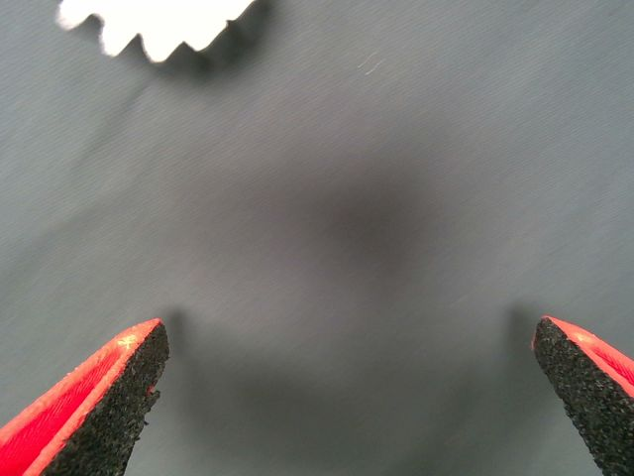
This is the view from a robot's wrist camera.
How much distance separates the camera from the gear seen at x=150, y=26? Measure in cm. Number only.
9

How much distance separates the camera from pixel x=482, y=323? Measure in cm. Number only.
12

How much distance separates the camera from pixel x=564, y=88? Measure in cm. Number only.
10

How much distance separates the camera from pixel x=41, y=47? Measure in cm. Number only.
9

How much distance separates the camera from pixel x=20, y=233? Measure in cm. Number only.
10

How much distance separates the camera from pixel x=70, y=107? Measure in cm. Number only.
9

